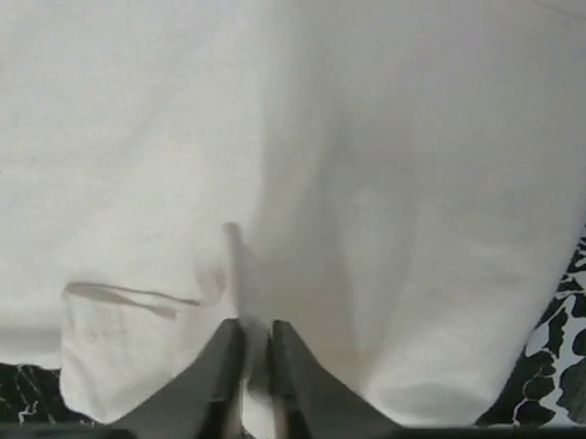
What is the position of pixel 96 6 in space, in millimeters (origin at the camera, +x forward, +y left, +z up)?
(181, 64, 69)

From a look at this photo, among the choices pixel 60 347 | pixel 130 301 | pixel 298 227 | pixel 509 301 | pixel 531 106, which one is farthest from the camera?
pixel 60 347

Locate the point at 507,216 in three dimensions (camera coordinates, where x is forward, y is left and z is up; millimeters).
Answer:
(167, -63, 1)

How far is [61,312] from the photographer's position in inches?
10.22

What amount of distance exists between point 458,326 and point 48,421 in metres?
0.263

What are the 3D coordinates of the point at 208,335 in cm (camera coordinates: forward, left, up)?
(22.7, 3.5, -4.8)

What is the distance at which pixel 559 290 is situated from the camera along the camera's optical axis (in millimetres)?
188

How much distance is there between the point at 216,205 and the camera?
8.16 inches

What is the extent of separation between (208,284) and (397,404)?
8.8 cm

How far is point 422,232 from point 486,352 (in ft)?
0.152

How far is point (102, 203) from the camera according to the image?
0.222 m

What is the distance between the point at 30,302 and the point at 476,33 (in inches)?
9.02

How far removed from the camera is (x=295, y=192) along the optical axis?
0.194 metres

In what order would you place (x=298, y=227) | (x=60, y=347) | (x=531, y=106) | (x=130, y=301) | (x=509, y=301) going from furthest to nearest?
(x=60, y=347) → (x=130, y=301) → (x=298, y=227) → (x=509, y=301) → (x=531, y=106)

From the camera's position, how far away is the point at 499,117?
160mm

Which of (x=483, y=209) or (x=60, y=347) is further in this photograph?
(x=60, y=347)

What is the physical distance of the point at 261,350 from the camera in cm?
14.5

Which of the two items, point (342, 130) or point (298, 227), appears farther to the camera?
point (298, 227)

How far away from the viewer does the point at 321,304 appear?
206 mm

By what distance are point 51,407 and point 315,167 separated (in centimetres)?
23.5

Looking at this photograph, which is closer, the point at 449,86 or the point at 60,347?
the point at 449,86

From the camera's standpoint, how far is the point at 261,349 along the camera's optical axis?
14.6 centimetres

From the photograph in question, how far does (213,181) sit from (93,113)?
51mm
